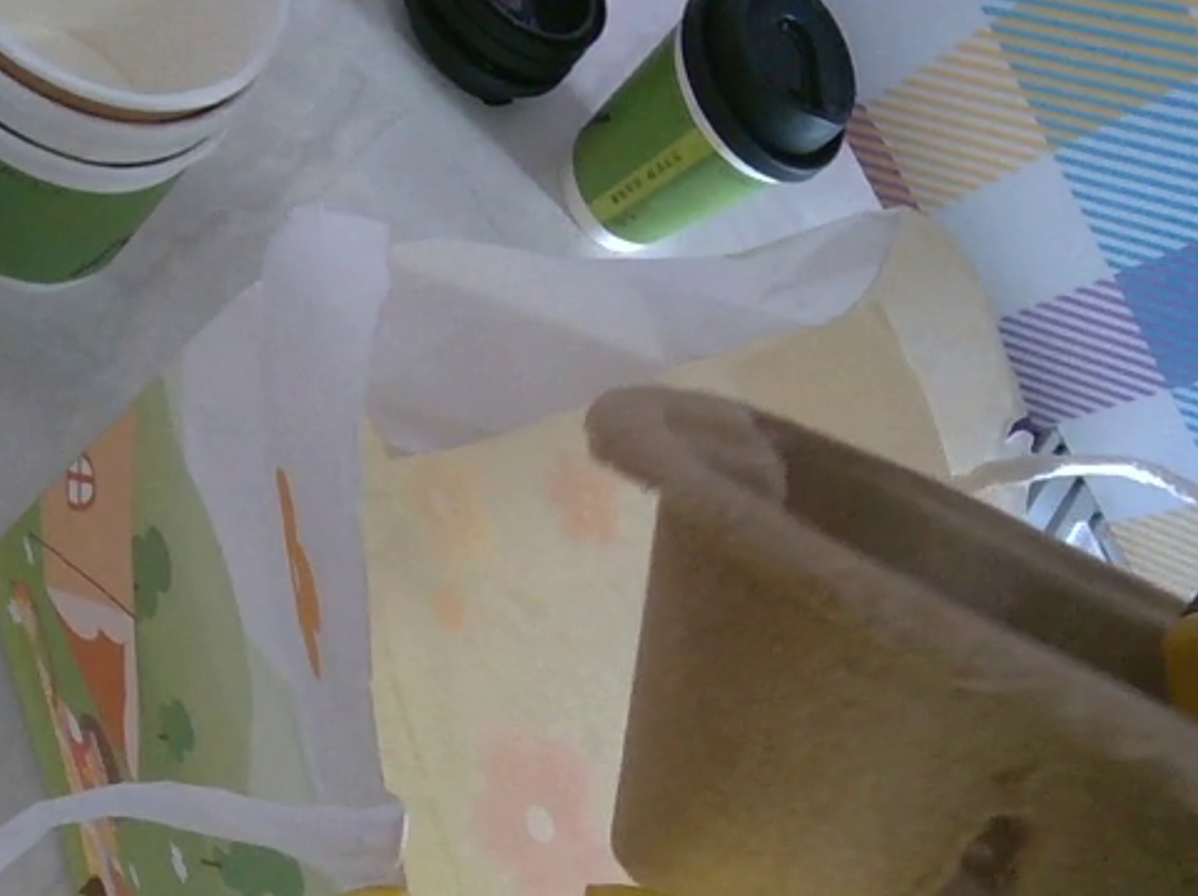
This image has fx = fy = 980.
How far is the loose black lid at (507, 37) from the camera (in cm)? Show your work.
Physical size ≈ 8.0 cm
Endpoints: (417, 37), (596, 37)
Size in pixels = 596 − 417 = 179 px
Distance = focal length × physical size ÷ size in pixels = 980 × 8.0 ÷ 179 = 43.8 cm
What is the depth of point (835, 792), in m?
0.078
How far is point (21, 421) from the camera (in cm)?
32.8
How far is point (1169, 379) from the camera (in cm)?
63.4
